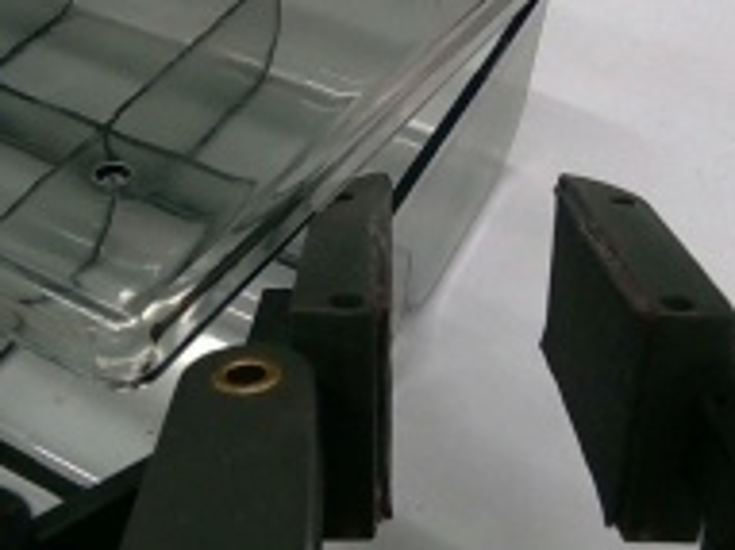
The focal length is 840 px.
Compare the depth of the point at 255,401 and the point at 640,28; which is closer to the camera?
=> point at 255,401
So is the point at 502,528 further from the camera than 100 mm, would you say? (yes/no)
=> yes
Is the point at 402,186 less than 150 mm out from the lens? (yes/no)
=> yes
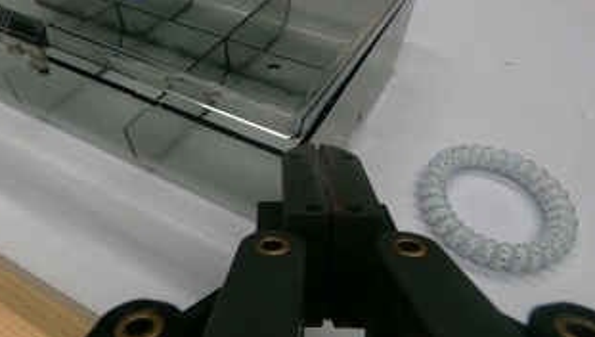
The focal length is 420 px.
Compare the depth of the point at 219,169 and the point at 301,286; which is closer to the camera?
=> point at 301,286
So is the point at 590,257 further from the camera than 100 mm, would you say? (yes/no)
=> yes
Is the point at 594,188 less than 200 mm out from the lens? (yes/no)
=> yes
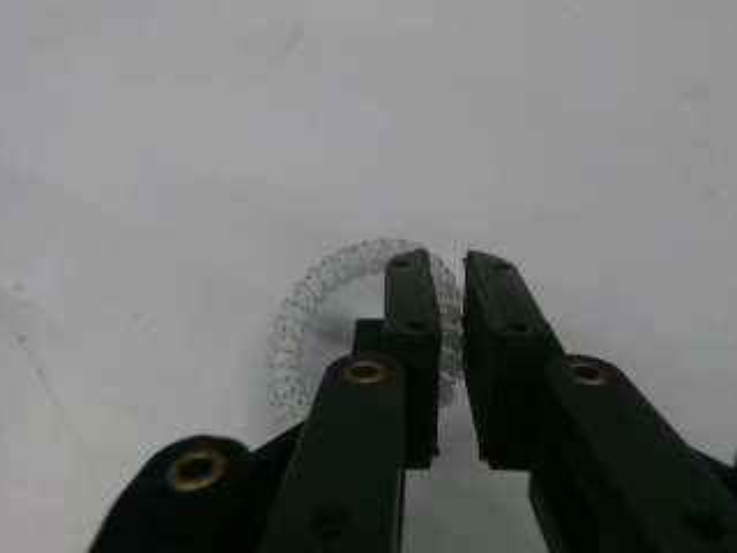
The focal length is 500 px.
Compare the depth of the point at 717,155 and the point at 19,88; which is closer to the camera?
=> point at 717,155
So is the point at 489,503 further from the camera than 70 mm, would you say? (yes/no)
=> yes
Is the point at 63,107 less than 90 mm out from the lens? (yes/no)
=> no
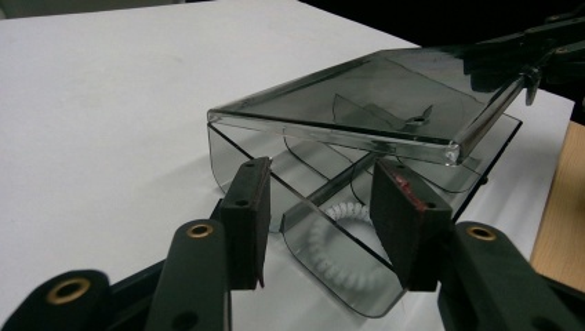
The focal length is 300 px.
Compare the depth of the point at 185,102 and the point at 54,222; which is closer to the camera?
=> point at 54,222
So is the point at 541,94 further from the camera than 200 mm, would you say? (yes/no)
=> yes
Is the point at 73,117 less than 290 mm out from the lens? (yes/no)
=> yes
